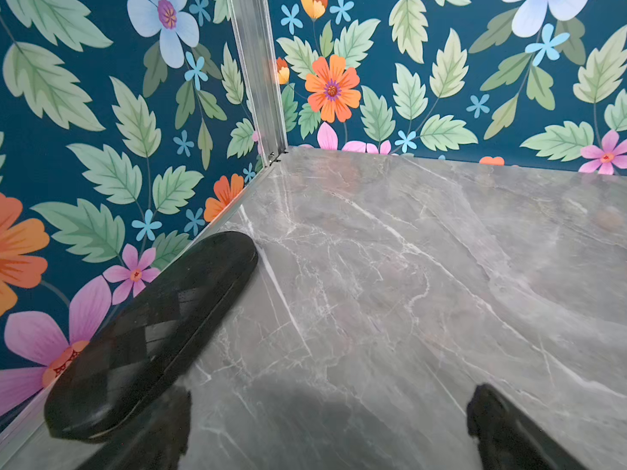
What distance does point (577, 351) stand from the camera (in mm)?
181

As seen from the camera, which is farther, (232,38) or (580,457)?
(232,38)

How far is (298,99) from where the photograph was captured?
0.46m

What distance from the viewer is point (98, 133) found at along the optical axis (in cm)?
26.2

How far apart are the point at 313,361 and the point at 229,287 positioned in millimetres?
82

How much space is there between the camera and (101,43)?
255 mm

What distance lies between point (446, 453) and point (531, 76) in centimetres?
38.3

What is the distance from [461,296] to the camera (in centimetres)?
22.5

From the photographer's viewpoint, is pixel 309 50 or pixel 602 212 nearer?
pixel 602 212

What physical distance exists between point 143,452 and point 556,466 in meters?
0.09

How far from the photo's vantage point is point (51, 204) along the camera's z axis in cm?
24.0

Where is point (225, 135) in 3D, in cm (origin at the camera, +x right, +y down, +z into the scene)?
(-11.6, -12.5, 39.8)

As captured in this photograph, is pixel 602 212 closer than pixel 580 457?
No

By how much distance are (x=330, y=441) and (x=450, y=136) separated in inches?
15.08

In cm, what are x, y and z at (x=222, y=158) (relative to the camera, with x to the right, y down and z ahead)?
(-12.0, -9.6, 40.0)

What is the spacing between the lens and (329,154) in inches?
17.53

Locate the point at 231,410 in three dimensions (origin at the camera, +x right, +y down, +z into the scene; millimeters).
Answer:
(-50, 103, 185)

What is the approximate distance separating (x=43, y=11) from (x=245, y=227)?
0.21 m

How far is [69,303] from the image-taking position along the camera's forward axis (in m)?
0.26

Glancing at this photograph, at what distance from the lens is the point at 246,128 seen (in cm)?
42.9

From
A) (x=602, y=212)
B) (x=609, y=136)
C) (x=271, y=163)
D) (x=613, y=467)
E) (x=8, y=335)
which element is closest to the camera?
(x=613, y=467)

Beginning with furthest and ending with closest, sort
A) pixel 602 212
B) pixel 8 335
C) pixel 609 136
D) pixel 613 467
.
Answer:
pixel 609 136, pixel 602 212, pixel 8 335, pixel 613 467

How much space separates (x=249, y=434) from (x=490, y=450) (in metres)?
0.14
